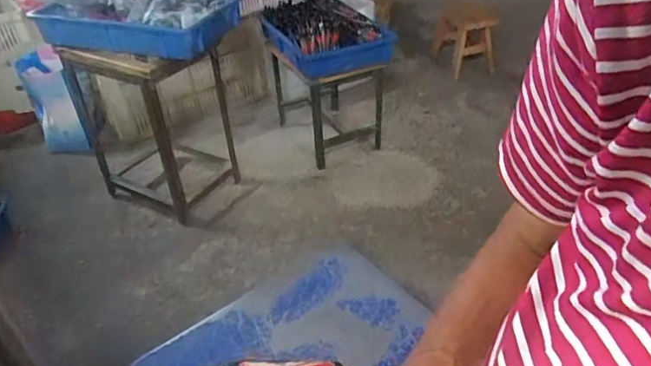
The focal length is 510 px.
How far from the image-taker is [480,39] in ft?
6.38

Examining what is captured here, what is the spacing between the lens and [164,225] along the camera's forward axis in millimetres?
1446

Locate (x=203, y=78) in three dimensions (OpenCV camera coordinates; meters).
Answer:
(-0.418, -0.359, 1.758)

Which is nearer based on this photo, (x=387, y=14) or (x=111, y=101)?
(x=111, y=101)

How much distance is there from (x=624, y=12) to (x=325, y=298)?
0.89m

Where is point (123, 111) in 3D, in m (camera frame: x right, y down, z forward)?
(-0.664, -0.236, 1.696)

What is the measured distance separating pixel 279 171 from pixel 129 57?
600mm

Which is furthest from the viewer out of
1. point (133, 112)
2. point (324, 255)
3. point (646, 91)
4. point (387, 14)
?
point (387, 14)

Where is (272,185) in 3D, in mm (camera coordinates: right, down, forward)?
(-159, 6, 1559)

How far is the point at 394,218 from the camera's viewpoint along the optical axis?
1414mm

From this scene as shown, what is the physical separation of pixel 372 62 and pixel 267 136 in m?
0.47

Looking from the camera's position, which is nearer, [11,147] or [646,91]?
[646,91]

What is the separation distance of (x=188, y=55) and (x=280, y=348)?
0.67m

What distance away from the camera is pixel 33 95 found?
1634mm

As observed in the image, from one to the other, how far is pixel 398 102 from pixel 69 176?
1.10 meters

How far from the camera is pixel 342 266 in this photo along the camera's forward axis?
1.08 m

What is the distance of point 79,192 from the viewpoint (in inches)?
58.99

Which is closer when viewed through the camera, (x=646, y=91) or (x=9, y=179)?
(x=646, y=91)

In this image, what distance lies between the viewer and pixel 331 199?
1.50 meters

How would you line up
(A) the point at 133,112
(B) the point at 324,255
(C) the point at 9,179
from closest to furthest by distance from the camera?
(B) the point at 324,255 < (C) the point at 9,179 < (A) the point at 133,112

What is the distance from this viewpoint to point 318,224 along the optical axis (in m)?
1.43

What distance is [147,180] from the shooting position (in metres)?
1.58

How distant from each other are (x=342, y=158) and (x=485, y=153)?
1.670 ft
